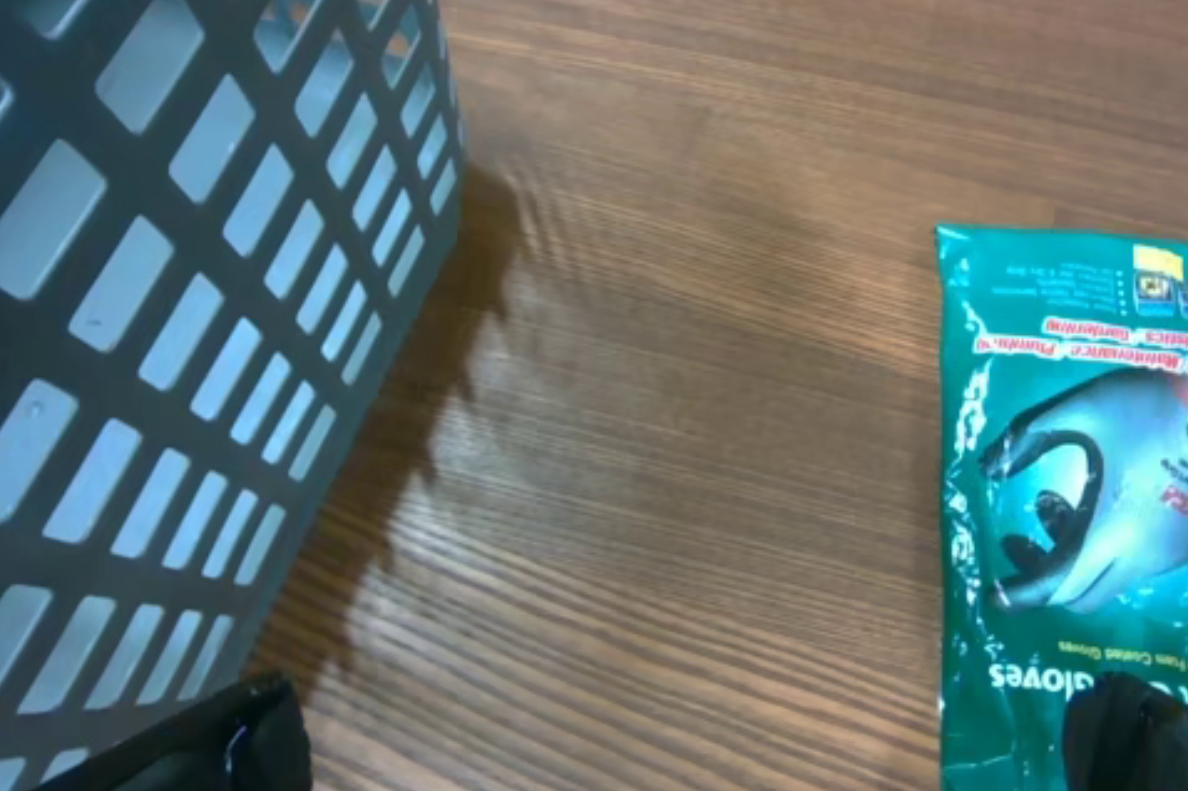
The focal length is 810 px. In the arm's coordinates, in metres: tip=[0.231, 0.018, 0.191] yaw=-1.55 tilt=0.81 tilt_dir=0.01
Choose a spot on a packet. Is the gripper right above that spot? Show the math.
Packet: at (1112, 513)
Spot straight below the gripper: (685, 724)
Offset right in the image ≈ 0.159 m
Offset up in the image ≈ 0.075 m
Image right, in the arm's axes = (cos(yaw), sin(yaw)) = (cos(-1.55), sin(-1.55)) = (0.021, -1.000)
Image up, in the arm's axes = (-sin(yaw), cos(yaw)) = (1.000, 0.021)
Move = offset right · image right + offset up · image up = 0.159 · (0.021, -1.000) + 0.075 · (1.000, 0.021) = (0.078, -0.157) m
Target = tip + move = (0.231, 0.018) + (0.078, -0.157) = (0.309, -0.139) m
Distance to move = √(0.078² + (-0.157)²) = 0.175 m
Lined up (within 0.02 m)? 0.175 ≥ 0.02, so no
